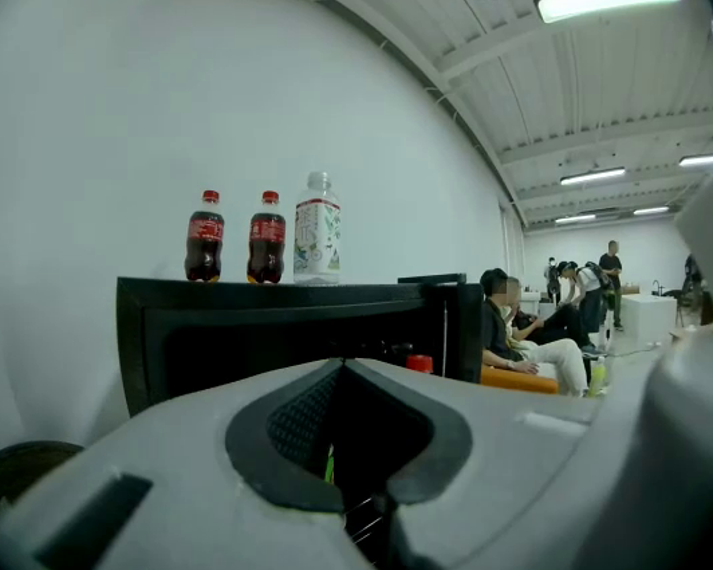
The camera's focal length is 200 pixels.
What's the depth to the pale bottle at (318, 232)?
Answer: Depth: 10.7in.
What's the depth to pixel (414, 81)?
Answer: Depth: 46.8in.
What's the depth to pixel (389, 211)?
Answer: Depth: 35.4in.
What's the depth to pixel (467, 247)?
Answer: Depth: 62.2in.
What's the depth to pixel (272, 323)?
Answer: Depth: 6.2in.
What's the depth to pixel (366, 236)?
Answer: Depth: 31.6in.
